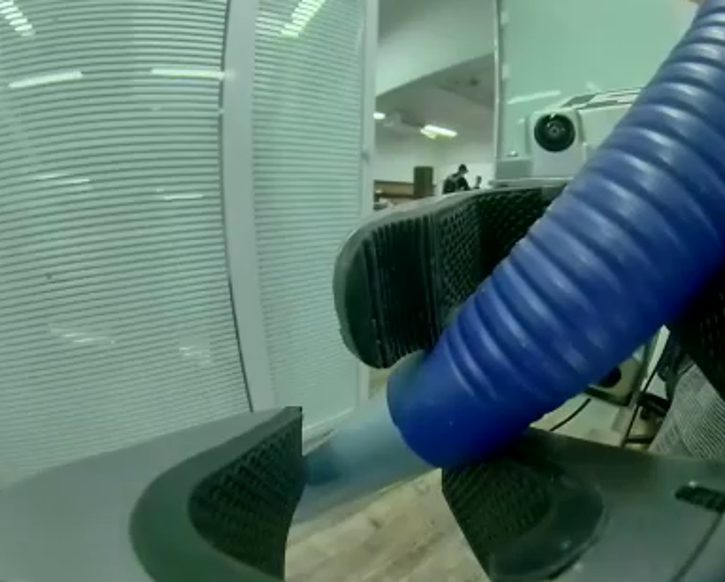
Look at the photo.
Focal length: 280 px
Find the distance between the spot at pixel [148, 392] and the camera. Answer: 0.832 metres
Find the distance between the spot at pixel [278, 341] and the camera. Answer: 1.057 metres
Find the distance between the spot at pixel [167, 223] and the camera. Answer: 0.739 metres
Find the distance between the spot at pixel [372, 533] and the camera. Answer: 0.847 metres
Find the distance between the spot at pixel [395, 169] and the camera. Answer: 4.772 metres
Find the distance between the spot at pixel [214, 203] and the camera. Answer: 0.797 metres
